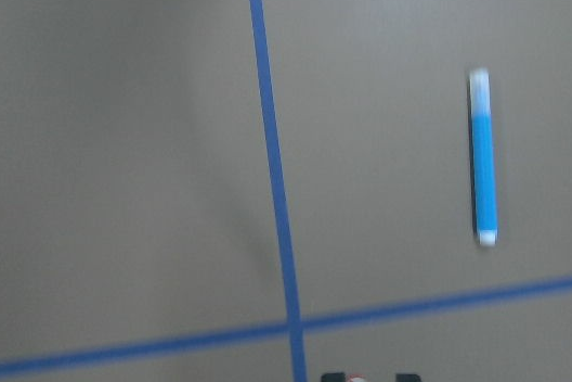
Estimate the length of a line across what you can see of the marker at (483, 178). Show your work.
True span ≈ 14.7 cm
Edge pixels: (479, 68), (487, 245)
Apparent span = √((487 − 479)² + (245 − 68)²) = 177 px
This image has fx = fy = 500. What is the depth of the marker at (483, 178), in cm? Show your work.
Depth = focal length × true span / apparent span = 500 × 14.7 / 177 = 41.5 cm
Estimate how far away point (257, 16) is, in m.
0.423
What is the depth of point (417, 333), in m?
0.386
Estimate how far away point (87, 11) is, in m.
0.414
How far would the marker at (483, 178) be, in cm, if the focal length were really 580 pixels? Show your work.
Depth = focal length × true span / apparent span = 580 × 14.7 / 177 = 48.2 cm
